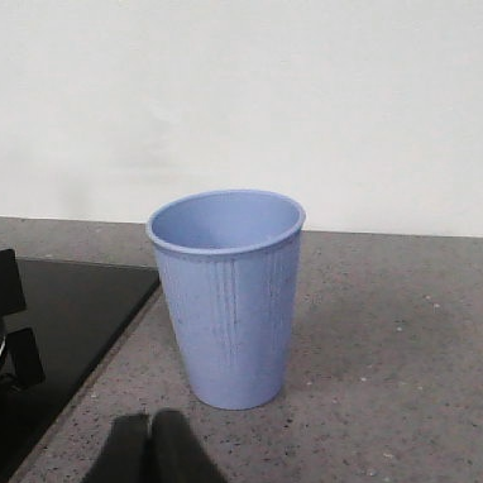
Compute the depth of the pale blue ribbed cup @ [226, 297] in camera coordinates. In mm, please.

Close to 298 mm.

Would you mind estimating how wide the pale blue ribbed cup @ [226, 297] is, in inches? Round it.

Around 3 in, I'd say.

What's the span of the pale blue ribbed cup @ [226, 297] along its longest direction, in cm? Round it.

12 cm.

